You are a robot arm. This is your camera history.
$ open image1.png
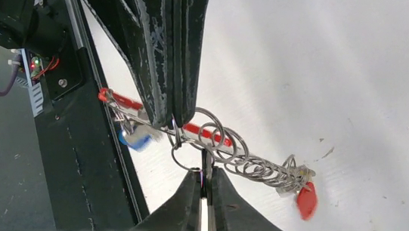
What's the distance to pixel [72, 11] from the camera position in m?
0.57
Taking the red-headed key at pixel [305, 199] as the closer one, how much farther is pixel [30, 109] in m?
0.20
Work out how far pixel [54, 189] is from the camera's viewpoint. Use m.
0.49
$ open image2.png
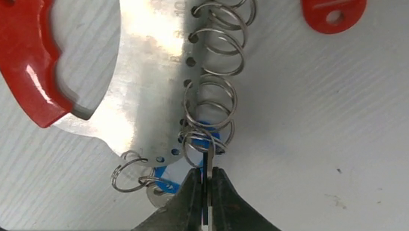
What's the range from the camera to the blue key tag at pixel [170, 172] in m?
0.18
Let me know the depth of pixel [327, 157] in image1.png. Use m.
0.36
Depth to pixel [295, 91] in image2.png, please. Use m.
0.15
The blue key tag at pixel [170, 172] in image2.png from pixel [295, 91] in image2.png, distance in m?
0.08
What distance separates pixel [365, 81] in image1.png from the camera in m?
0.36
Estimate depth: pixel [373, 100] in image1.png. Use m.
0.35
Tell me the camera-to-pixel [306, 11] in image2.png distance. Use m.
0.12
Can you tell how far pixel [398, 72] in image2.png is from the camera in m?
0.14
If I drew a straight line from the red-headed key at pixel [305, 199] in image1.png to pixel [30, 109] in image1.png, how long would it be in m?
0.47
